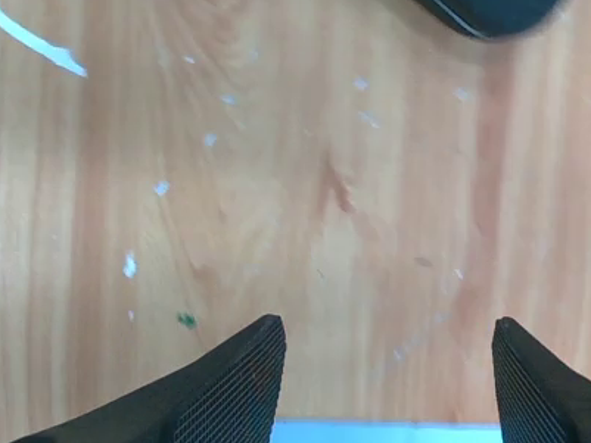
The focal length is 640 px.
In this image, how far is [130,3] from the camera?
200 millimetres

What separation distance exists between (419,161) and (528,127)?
50mm

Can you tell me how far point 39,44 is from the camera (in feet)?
0.640

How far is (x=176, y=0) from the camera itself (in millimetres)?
203

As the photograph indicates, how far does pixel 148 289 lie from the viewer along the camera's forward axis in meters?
0.212

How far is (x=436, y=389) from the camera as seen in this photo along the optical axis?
9.76 inches

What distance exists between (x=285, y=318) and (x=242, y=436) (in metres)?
0.109

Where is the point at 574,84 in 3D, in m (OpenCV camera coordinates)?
(0.113, -0.056, 0.245)

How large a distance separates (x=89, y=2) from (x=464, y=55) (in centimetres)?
12.5

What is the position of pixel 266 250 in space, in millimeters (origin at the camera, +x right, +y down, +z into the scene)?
(-9, 10, 221)

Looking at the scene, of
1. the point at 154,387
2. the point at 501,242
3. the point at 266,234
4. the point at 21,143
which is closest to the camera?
the point at 154,387

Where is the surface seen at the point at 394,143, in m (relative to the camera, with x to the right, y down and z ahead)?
(0.036, -0.028, 0.228)

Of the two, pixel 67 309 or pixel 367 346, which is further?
pixel 367 346

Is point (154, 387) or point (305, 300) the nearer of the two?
point (154, 387)

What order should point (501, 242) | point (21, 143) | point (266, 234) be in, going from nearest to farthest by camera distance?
point (21, 143) → point (266, 234) → point (501, 242)

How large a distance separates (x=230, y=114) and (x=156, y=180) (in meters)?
0.031

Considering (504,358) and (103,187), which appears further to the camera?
(103,187)

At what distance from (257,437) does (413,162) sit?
0.133 m

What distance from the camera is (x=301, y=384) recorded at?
0.231 m

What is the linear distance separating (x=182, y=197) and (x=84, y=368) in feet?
0.201

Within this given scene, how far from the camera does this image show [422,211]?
0.235 metres

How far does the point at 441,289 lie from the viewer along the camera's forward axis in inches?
9.53

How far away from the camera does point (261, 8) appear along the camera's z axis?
20.9cm
